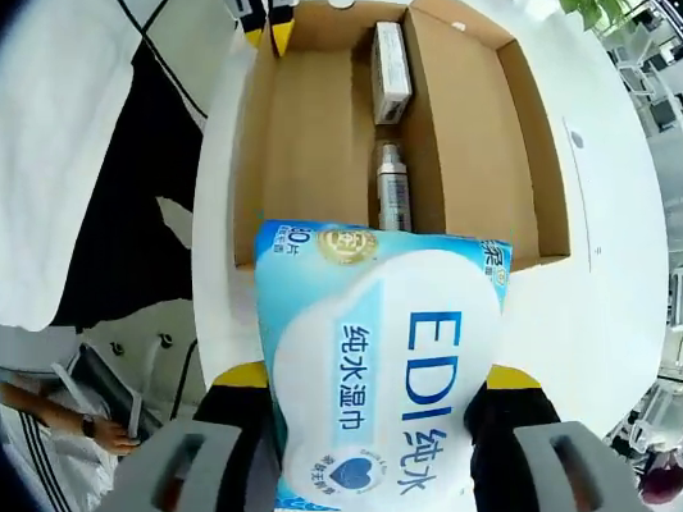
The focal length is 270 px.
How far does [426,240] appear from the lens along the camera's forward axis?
76mm

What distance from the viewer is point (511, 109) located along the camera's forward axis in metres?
0.246

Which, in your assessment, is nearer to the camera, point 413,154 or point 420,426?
point 420,426

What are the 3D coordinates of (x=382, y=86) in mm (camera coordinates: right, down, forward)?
(37, -165, 223)

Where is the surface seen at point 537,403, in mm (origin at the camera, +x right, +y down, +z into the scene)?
(61, 49, 59)

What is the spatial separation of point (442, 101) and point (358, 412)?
0.783 ft

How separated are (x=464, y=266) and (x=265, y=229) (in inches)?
2.41

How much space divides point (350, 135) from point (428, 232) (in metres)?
0.146

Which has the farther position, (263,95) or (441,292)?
(263,95)

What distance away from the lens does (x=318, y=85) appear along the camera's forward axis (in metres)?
0.280

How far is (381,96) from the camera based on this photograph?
23.7 centimetres

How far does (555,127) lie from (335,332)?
50.8cm

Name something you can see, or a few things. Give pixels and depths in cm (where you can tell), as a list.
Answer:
- blue wet-wipe pack [385,368]: 7.1 cm
- white-and-green medicine carton [391,71]: 22.0 cm
- bare white table [615,252]
- open shoe box [320,124]: 27.7 cm
- silver bottle [392,195]: 24.8 cm

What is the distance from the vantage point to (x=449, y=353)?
0.073m

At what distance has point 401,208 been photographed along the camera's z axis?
0.811 feet

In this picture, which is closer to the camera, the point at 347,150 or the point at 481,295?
the point at 481,295

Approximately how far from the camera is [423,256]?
74 millimetres

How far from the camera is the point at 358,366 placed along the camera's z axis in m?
0.070
